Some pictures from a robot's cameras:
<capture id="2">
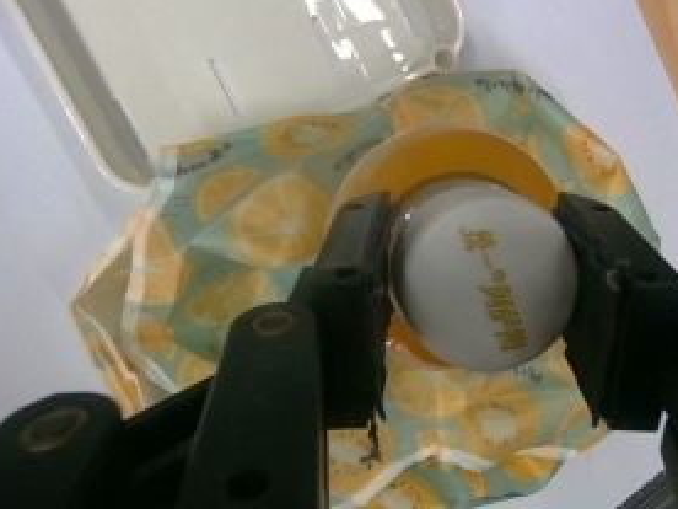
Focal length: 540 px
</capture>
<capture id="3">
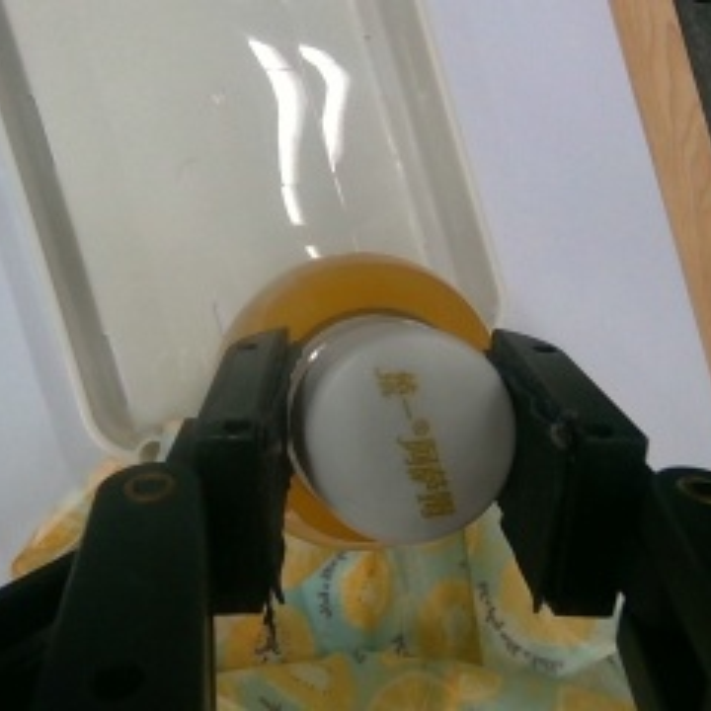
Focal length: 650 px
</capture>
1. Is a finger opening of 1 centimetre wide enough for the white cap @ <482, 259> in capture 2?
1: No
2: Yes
1
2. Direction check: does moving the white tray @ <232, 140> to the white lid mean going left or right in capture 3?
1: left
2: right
2
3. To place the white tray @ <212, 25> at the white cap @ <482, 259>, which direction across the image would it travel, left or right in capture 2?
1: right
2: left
1
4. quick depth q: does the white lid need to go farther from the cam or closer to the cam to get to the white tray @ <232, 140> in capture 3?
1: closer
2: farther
2
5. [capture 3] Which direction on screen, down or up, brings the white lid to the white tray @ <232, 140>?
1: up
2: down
1
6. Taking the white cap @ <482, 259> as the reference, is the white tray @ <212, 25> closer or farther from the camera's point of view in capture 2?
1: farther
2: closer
1
